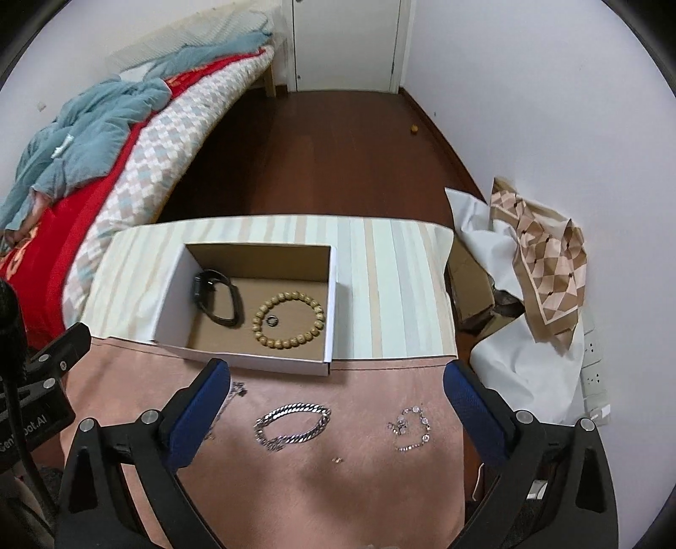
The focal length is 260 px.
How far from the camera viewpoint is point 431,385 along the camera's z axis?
257mm

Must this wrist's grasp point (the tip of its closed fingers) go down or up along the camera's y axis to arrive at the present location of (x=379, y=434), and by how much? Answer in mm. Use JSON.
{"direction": "down", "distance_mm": 113}

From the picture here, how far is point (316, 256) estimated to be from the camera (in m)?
0.27

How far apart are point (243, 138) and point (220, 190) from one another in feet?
1.57

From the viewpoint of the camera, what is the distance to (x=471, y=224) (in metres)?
0.68

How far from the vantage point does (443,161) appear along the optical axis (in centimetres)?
119.5

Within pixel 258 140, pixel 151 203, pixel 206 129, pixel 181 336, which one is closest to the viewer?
pixel 181 336

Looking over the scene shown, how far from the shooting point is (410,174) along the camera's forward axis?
1.11 metres

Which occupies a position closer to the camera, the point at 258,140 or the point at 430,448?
the point at 430,448

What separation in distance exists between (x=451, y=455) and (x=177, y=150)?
0.79m

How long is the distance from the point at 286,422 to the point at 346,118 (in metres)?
1.66

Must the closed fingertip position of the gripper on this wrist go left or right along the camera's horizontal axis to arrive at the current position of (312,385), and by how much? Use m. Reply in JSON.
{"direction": "left", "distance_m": 0.025}

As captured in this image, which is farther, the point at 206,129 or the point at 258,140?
the point at 258,140

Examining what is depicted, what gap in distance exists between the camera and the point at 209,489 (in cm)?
19.0

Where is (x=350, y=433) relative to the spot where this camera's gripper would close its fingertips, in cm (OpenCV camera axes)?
(1.3, 11.1, 10.3)

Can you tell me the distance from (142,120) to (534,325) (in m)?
1.22

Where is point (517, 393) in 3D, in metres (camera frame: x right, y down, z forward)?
(0.441, 0.260, 0.481)

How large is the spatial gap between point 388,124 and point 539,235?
1.21m

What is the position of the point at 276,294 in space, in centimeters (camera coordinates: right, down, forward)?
(-7.0, 0.8, 30.4)

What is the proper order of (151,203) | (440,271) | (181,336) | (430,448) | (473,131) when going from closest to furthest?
(430,448) → (181,336) → (440,271) → (151,203) → (473,131)

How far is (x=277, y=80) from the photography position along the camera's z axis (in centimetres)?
156.4

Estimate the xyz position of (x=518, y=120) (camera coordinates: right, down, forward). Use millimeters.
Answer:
(636, -583, 598)

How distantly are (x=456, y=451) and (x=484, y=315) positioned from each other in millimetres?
476

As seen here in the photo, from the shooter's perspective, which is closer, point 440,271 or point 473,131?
point 440,271

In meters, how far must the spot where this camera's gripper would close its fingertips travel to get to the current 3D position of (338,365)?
0.15

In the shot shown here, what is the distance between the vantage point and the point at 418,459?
217mm

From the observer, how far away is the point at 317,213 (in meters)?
0.96
